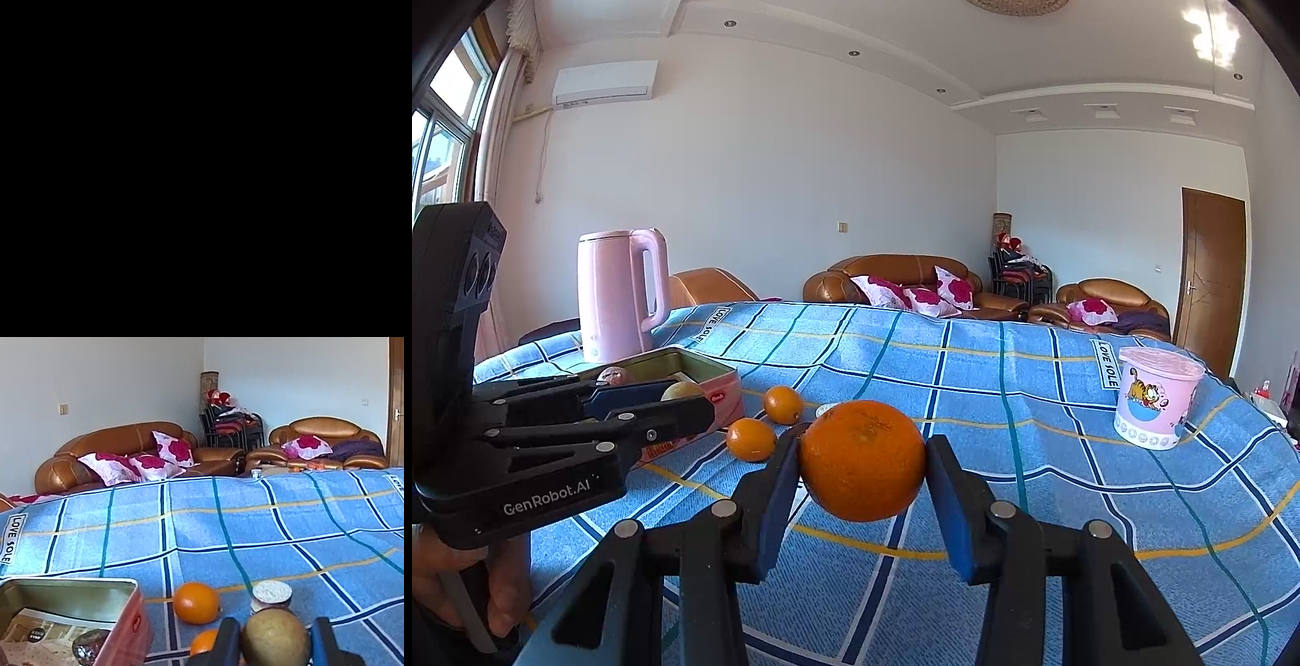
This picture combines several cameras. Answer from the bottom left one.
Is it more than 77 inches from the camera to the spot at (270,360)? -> yes
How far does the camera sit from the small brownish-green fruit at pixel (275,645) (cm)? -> 10.0
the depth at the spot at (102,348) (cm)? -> 289.1
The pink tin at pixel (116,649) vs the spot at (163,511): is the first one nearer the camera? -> yes
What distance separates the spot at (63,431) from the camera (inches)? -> 104.4
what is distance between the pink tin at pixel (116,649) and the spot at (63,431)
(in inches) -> 111.9
